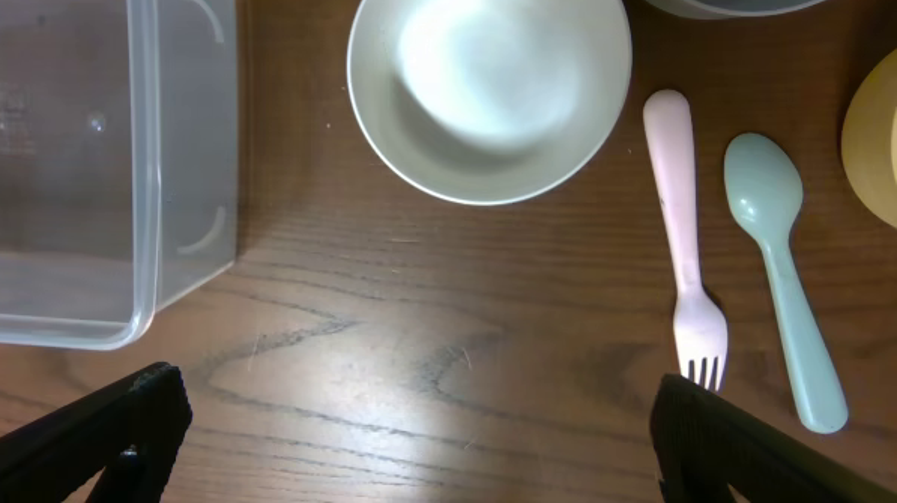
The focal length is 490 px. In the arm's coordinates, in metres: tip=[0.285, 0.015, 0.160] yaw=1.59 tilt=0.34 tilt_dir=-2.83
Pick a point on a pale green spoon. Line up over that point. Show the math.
Pale green spoon: pixel (762, 177)
Spot straight below the gripper: (445, 262)
Error right in the picture: about 0.154 m
Error up in the picture: about 0.047 m
Picture right, in the arm's axes = (cos(yaw), sin(yaw)) = (cos(1.59), sin(1.59)) = (-0.019, 1.000)
Picture up, in the arm's axes = (-sin(yaw), cos(yaw)) = (-1.000, -0.019)
Move = error right * picture right + error up * picture up = 0.154 * (-0.019, 1.000) + 0.047 * (-1.000, -0.019) = (-0.050, 0.153) m
New position = tip + move = (0.285, 0.015) + (-0.050, 0.153) = (0.235, 0.168) m
Distance to move = sqrt((-0.050)^2 + 0.153^2) = 0.161 m
Already lined up (within 0.02 m)? 0.161 >= 0.02, so no
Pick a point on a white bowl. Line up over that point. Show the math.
White bowl: pixel (487, 62)
Spot straight below the gripper: (445, 262)
Error right in the picture: about 0.020 m
Error up in the picture: about 0.105 m
Picture right, in the arm's axes = (cos(yaw), sin(yaw)) = (cos(1.59), sin(1.59)) = (-0.019, 1.000)
Picture up, in the arm's axes = (-sin(yaw), cos(yaw)) = (-1.000, -0.019)
Move = error right * picture right + error up * picture up = 0.020 * (-0.019, 1.000) + 0.105 * (-1.000, -0.019) = (-0.105, 0.018) m
New position = tip + move = (0.285, 0.015) + (-0.105, 0.018) = (0.180, 0.033) m
Distance to move = sqrt((-0.105)^2 + 0.018^2) = 0.107 m
Already lined up (within 0.02 m)? 0.107 >= 0.02, so no
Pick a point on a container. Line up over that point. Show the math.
Container: pixel (87, 98)
Spot straight below the gripper: (445, 262)
Error right in the picture: about -0.204 m
Error up in the picture: about 0.090 m
Picture right, in the arm's axes = (cos(yaw), sin(yaw)) = (cos(1.59), sin(1.59)) = (-0.019, 1.000)
Picture up, in the arm's axes = (-sin(yaw), cos(yaw)) = (-1.000, -0.019)
Move = error right * picture right + error up * picture up = -0.204 * (-0.019, 1.000) + 0.090 * (-1.000, -0.019) = (-0.086, -0.206) m
New position = tip + move = (0.285, 0.015) + (-0.086, -0.206) = (0.199, -0.191) m
Distance to move = sqrt((-0.086)^2 + (-0.206)^2) = 0.223 m
Already lined up (within 0.02 m)? 0.223 >= 0.02, so no
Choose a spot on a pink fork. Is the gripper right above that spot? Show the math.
Pink fork: pixel (667, 125)
Spot straight below the gripper: (445, 262)
Error right in the picture: about 0.107 m
Error up in the picture: about 0.072 m
Picture right, in the arm's axes = (cos(yaw), sin(yaw)) = (cos(1.59), sin(1.59)) = (-0.019, 1.000)
Picture up, in the arm's axes = (-sin(yaw), cos(yaw)) = (-1.000, -0.019)
Move = error right * picture right + error up * picture up = 0.107 * (-0.019, 1.000) + 0.072 * (-1.000, -0.019) = (-0.074, 0.106) m
New position = tip + move = (0.285, 0.015) + (-0.074, 0.106) = (0.211, 0.121) m
Distance to move = sqrt((-0.074)^2 + 0.106^2) = 0.129 m
Lined up (within 0.02 m)? 0.129 >= 0.02, so no
